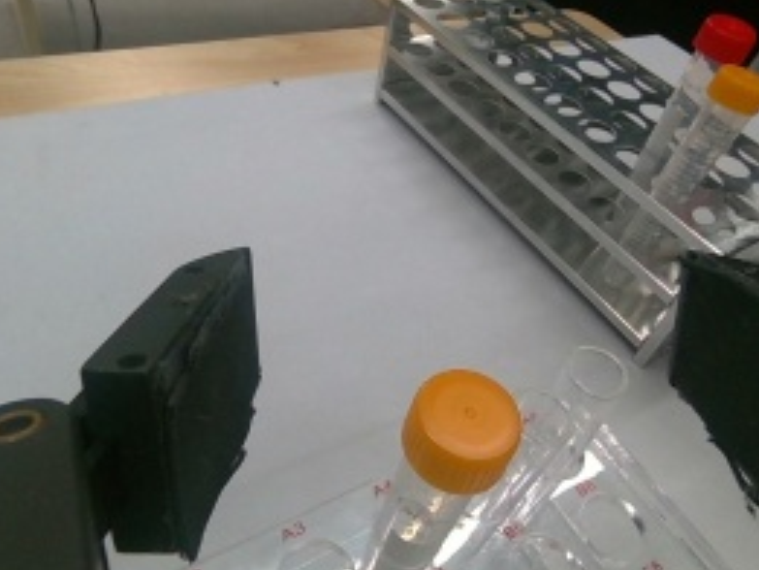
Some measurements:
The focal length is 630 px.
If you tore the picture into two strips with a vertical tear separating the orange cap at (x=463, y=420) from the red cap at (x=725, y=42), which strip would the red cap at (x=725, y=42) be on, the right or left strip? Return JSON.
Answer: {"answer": "right"}
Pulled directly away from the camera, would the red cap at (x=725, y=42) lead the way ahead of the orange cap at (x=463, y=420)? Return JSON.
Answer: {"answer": "yes"}
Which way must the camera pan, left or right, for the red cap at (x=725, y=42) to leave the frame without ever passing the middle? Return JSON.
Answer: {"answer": "left"}
